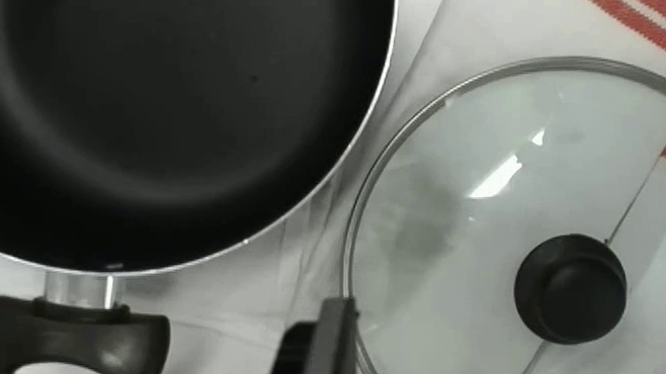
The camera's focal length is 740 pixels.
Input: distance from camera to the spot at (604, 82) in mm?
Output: 411 mm
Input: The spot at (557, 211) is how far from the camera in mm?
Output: 418 mm
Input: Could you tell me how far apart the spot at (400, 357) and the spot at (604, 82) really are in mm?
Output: 198 mm
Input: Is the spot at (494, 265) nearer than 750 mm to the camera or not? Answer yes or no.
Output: yes
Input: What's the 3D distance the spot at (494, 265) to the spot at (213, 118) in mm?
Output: 181 mm
